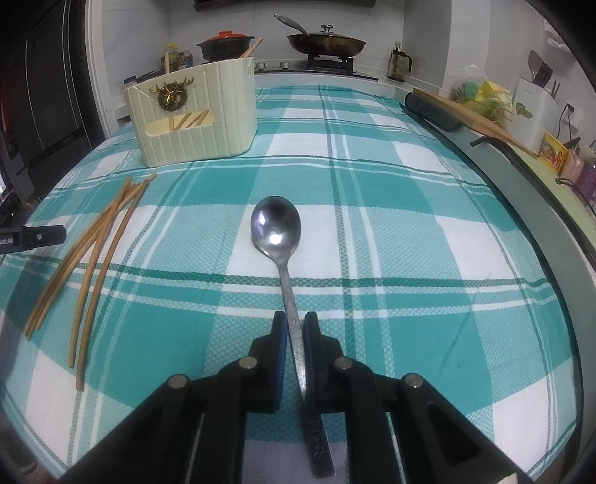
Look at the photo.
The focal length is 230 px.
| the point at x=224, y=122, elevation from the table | 5 centimeters. |
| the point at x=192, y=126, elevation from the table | 5 centimeters. |
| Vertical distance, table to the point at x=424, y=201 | 0 centimeters. |
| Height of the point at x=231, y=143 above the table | 2 centimeters. |
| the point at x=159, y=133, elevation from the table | 5 centimeters. |
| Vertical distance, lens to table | 12 centimeters. |
